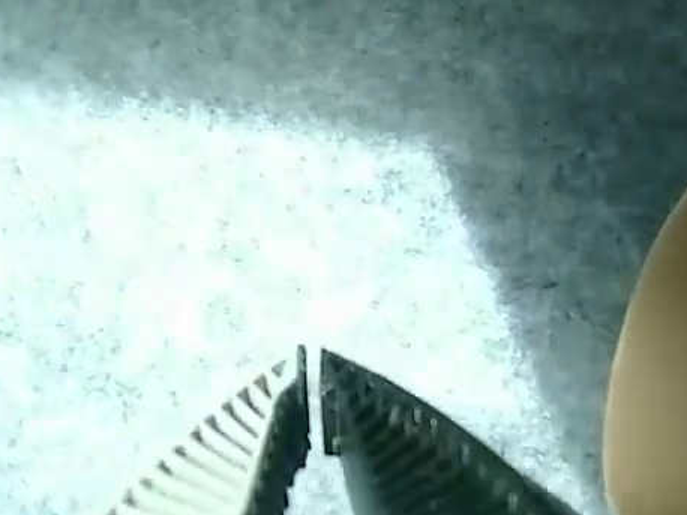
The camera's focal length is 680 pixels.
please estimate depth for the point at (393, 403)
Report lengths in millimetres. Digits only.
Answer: 113
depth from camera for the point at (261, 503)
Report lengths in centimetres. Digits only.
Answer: 9.4
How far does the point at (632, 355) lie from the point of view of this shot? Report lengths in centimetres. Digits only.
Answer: 15.2
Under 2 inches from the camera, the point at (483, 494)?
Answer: No.
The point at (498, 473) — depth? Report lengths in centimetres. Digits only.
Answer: 9.4
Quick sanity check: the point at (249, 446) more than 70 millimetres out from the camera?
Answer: Yes.
